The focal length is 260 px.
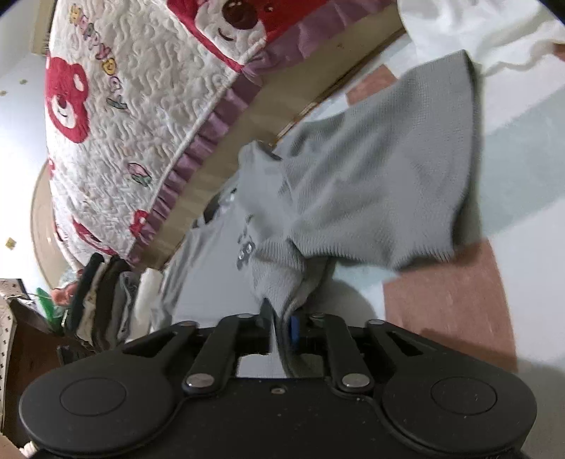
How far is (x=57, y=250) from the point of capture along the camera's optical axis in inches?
47.60

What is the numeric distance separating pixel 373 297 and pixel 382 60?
0.946 ft

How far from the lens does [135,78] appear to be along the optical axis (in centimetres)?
33.1

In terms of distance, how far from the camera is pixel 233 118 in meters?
0.396

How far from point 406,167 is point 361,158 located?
41 mm

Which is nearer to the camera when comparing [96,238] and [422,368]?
[422,368]

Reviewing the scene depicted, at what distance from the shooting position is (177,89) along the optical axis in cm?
35.1

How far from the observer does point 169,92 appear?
0.357m

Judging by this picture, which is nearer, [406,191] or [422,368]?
[422,368]

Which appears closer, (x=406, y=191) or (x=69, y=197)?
(x=406, y=191)

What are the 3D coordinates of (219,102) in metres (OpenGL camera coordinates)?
(-0.093, 0.228, -0.369)

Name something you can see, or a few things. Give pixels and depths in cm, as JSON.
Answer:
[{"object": "grey t-shirt", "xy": [371, 198], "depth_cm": 15.9}]

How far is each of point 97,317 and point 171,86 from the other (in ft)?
2.128

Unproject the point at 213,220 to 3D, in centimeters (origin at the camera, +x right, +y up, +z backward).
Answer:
(-12.4, 4.8, -50.3)

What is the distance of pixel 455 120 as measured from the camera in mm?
120

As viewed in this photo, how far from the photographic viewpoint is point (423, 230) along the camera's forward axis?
0.380ft

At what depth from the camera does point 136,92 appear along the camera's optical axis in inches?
13.92
